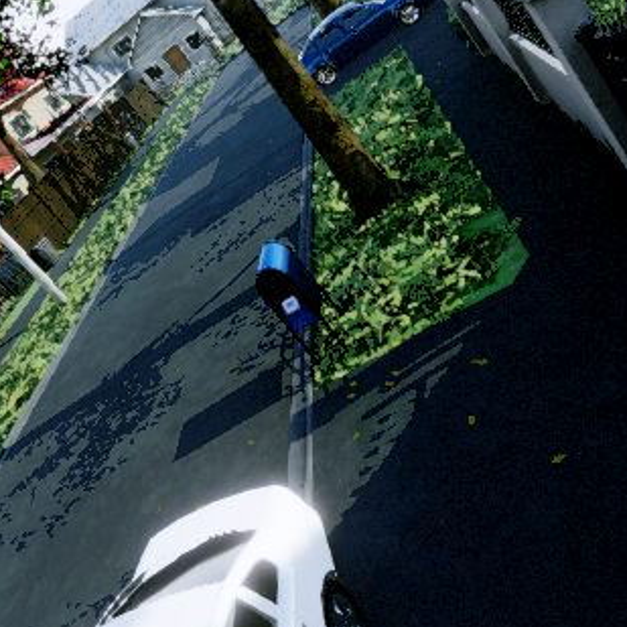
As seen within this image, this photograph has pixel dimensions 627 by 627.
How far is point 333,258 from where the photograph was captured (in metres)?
10.1

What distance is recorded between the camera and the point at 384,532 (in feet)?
19.4

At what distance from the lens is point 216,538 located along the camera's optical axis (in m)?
5.34

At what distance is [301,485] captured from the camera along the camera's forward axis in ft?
22.9

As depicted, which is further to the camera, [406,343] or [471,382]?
[406,343]

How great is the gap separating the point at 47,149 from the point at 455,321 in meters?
32.1

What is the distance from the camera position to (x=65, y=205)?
25.8 meters

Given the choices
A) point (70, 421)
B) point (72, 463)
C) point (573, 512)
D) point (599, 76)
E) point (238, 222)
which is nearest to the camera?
point (573, 512)

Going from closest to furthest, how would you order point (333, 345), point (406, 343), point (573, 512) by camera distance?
point (573, 512) → point (406, 343) → point (333, 345)

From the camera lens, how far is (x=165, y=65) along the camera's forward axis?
45.1 metres

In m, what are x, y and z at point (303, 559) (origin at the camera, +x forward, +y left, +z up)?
(5.03, 0.12, -1.66)

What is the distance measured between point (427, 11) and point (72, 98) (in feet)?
105

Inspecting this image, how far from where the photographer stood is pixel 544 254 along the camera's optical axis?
7.15 metres

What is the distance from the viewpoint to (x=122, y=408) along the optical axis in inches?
416

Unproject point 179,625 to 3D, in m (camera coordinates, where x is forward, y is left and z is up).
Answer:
(4.36, 0.86, -1.88)

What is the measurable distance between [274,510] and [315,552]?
1.28ft

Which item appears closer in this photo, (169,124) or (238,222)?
(238,222)

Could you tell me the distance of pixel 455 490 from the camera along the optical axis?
5.77 meters

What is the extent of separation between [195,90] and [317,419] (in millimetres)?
33951

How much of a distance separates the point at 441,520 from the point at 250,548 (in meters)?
1.62

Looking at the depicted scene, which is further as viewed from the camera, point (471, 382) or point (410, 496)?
point (471, 382)

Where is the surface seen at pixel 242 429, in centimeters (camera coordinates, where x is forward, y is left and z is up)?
(823, 91, -134)

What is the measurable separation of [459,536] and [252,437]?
3.10 m
